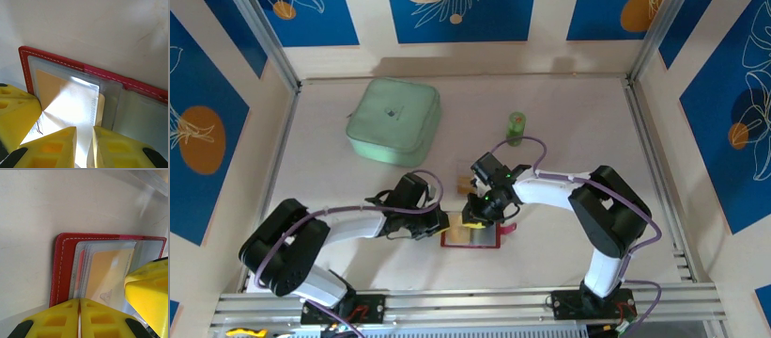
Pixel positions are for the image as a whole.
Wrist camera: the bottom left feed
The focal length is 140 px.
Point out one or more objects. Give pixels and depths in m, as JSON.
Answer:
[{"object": "flat red card holder", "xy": [64, 271], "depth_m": 0.077}, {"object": "orange-tan credit card", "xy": [104, 271], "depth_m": 0.104}, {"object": "pale counter", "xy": [9, 240], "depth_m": 0.058}]

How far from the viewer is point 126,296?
0.11 metres

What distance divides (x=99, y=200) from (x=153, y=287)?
6.8 cm

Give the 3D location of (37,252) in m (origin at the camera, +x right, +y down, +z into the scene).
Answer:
(-0.024, -0.001, 0.068)

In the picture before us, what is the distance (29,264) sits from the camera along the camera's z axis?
0.221 feet

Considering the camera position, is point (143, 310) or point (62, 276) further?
point (143, 310)

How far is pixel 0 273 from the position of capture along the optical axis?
5.9 centimetres

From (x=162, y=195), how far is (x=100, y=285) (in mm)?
115

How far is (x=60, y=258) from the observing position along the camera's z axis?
7.4 cm

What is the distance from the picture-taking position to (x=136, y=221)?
0.12 metres

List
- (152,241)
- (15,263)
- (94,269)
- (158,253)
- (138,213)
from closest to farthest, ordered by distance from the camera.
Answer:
(15,263) → (94,269) → (138,213) → (152,241) → (158,253)

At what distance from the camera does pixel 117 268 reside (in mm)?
115

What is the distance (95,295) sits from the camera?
106 millimetres

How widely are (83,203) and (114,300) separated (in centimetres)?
9.5

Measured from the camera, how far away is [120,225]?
0.361 ft

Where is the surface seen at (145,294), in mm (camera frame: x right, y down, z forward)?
(43, 28, 97)

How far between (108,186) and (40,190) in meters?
0.05

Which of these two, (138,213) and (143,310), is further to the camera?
(138,213)
